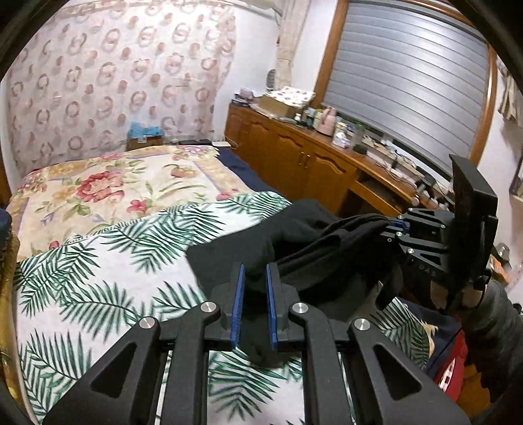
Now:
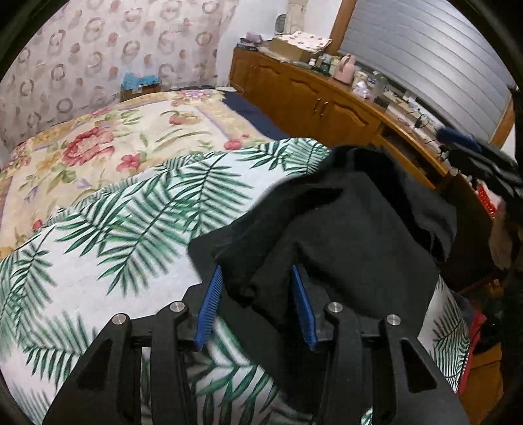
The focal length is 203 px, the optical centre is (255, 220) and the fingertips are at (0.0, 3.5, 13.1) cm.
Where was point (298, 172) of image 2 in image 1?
[257, 215]
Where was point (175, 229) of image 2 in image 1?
[178, 243]
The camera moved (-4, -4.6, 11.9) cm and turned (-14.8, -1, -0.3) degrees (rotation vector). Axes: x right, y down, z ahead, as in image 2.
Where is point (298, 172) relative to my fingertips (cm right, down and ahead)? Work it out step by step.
Match in image 1: (257, 215)
Lens distortion: small
With the camera's turn undone = (257, 215) rotated by (14.8, 1, 0.3) degrees = (261, 161)
Shift in x = 261 - 298 = -37 px
Pixels from centre = 261 - 255 = 6 px
Depth = (focal length * move right - pixels from centre * move ahead) / shift = (203 * (-4) - 6 * 11.9) / (-37) = (-812 - 71.4) / (-37) = -883.4 / (-37) = 23.9 cm
Right of the camera ~ 5.3 cm
Down from the camera ~ -5.9 cm
From the fingertips = (right, down, depth) - fingertips = (5.3, -5.9, 23.9) - (0.0, 3.5, 13.1) = (5.3, -9.4, 10.8) cm
Between the fingers? no
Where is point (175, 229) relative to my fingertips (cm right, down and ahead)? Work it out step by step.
Match in image 1: (178, 243)
Lens distortion: small
With the camera's turn undone = (178, 243) rotated by (14.8, 1, 0.3) degrees = (182, 190)
Shift in y = 190 - 229 = -39 px
Pixels from centre = 190 - 220 = -30 px
Depth = (focal length * move down - pixels from centre * move ahead) / shift = (203 * (-4.6) - (-30) * 11.9) / (-39) = (-933.8 - (-357)) / (-39) = -576.8 / (-39) = 14.8 cm
Right of the camera ~ -6.2 cm
Down from the camera ~ 0.6 cm
From the fingertips = (right, down, depth) - fingertips = (-6.2, 0.6, 14.8) - (0.0, 3.5, 13.1) = (-6.2, -2.9, 1.7) cm
Between the fingers? no
